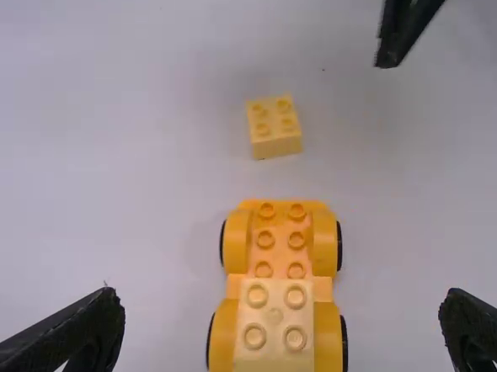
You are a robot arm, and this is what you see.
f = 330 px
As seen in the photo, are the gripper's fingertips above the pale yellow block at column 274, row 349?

Yes

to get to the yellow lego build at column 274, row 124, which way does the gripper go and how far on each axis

Left 0.1 inches, up 0.7 inches, forward 5.4 inches

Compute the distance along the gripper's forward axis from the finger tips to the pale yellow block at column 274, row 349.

~0.7 inches

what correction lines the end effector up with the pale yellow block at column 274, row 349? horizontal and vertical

Left 0.1 inches, down 1.6 inches

